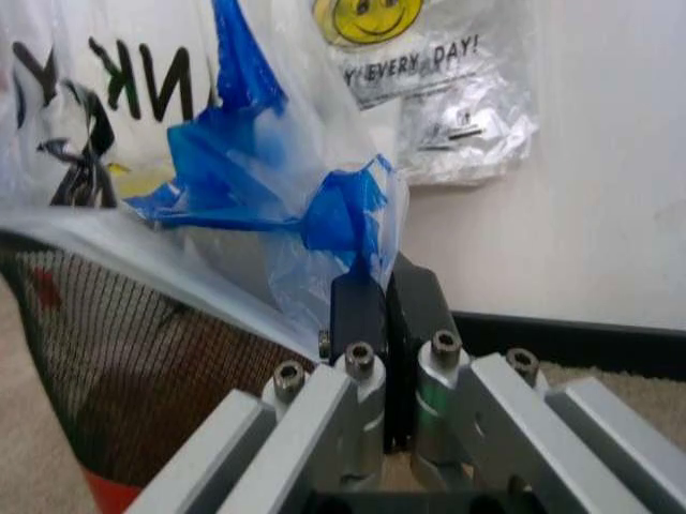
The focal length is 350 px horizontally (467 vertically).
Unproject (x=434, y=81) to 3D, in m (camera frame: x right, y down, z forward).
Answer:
(0.114, -0.160, 0.416)

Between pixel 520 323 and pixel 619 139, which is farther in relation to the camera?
pixel 520 323

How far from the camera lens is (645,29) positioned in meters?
0.346

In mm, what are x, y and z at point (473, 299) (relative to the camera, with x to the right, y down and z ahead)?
(185, 40, 483)

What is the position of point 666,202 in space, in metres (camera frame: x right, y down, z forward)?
(0.354, -0.047, 0.374)

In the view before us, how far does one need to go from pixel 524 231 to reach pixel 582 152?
90mm

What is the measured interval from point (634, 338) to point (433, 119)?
1.028 feet

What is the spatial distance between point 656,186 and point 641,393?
0.180 metres

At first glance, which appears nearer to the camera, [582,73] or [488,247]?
[582,73]

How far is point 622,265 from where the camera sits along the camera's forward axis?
405 mm

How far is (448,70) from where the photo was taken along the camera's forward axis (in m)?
0.411

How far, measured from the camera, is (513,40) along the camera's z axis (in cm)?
37.9

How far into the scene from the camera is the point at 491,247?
1.497 feet

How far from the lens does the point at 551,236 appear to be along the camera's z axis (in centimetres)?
42.6

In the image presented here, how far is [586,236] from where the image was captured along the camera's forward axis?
0.411m

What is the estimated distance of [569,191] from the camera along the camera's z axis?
406 mm

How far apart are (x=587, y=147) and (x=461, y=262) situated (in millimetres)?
173

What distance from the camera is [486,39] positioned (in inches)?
15.34

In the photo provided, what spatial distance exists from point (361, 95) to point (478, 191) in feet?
0.564

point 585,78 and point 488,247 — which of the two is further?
point 488,247

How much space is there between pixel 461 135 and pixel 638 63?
0.177 meters
